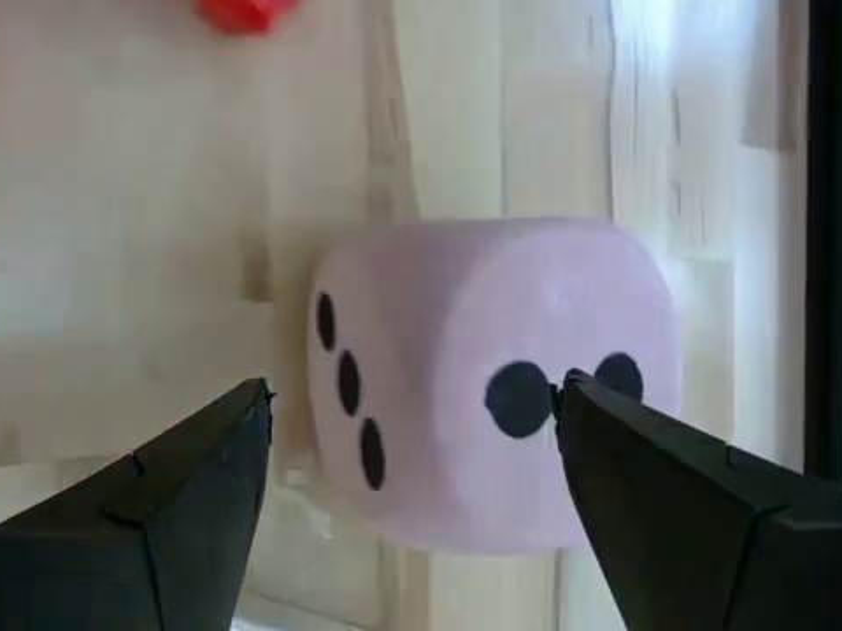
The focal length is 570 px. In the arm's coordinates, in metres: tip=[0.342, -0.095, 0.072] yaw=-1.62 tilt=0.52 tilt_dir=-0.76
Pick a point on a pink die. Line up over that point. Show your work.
Pink die: at (463, 307)
Spot straight below the gripper: (386, 395)
Error right in the picture ≈ 0.011 m
Error up in the picture ≈ 0.020 m
Picture right, in the arm's axes = (cos(yaw), sin(yaw)) = (cos(-1.62), sin(-1.62)) = (-0.049, -0.999)
Picture up, in the arm's axes = (-sin(yaw), cos(yaw)) = (0.999, -0.049)
Move = error right × picture right + error up × picture up = 0.011 × (-0.049, -0.999) + 0.020 × (0.999, -0.049) = (0.019, -0.012) m
Target = tip + move = (0.342, -0.095) + (0.019, -0.012) = (0.361, -0.107) m
Distance to move = √(0.019² + (-0.012)²) = 0.022 m
Already lined up (within 0.02 m)? 0.022 ≥ 0.02, so no
